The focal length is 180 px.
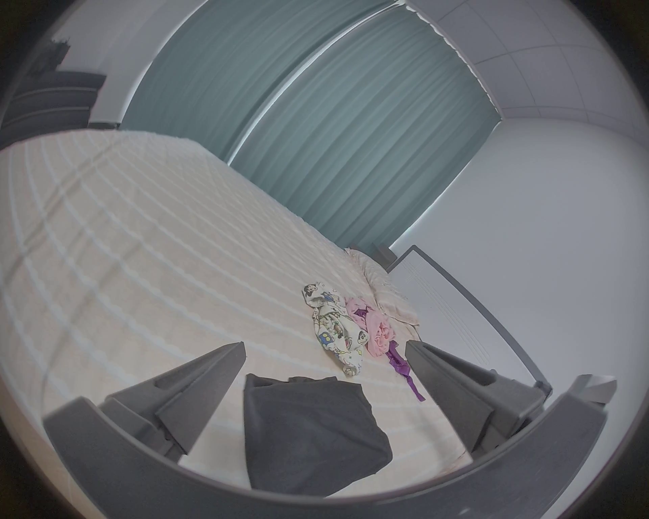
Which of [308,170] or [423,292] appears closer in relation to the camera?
[423,292]

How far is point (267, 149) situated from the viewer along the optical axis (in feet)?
4.30

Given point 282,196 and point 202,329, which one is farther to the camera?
point 282,196

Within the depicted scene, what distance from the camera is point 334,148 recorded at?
1355 millimetres

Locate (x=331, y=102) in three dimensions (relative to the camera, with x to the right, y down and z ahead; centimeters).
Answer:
(6.8, -130.6, 115.8)

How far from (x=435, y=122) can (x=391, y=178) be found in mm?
758

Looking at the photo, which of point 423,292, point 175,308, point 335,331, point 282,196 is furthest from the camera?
point 282,196

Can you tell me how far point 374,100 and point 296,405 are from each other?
1924mm

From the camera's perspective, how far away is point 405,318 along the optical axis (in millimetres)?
1032

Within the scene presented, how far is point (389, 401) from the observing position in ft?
1.38

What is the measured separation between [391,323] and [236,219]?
0.92 meters

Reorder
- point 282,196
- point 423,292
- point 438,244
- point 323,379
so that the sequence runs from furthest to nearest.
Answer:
point 282,196 → point 438,244 → point 423,292 → point 323,379

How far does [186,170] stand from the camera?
60.5cm

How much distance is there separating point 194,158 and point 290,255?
0.79 metres

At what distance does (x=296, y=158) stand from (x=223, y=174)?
2.341 feet

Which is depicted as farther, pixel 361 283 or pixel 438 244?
pixel 438 244

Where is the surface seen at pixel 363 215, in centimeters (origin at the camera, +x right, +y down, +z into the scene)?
(40.1, -43.5, 168.2)

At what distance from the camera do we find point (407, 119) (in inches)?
48.73

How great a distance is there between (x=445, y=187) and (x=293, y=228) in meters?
1.68

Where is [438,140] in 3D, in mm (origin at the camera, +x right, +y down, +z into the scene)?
(1145, -1177, 1331)

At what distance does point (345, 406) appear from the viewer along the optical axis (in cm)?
29.8

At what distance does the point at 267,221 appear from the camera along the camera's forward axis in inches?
32.46

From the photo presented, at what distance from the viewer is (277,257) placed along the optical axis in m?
0.64
